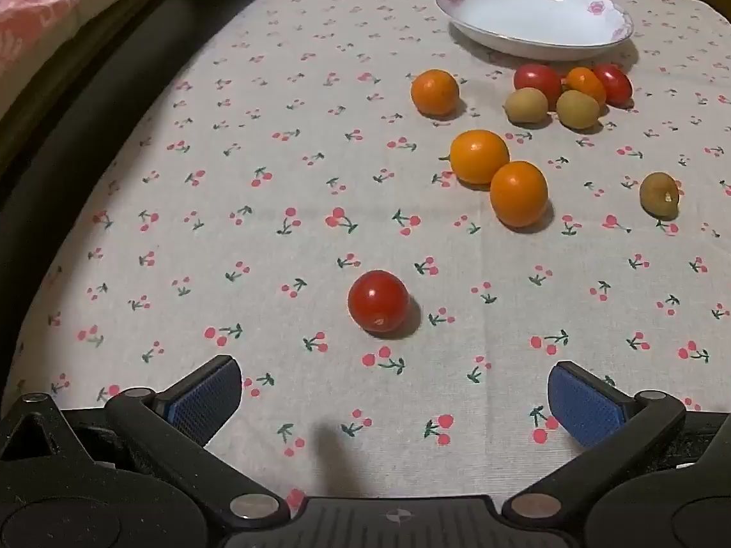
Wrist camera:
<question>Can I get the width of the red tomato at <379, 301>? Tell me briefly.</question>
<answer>I'd estimate 2.9 centimeters.</answer>
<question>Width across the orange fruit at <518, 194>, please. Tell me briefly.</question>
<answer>Around 3.2 centimeters across.</answer>
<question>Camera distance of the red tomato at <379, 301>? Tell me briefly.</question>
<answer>That's 21.6 centimeters.</answer>
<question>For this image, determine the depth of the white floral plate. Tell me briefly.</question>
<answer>Roughly 43.6 centimeters from the viewpoint.</answer>
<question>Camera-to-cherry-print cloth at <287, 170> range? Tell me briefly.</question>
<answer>Close to 30.3 centimeters.</answer>
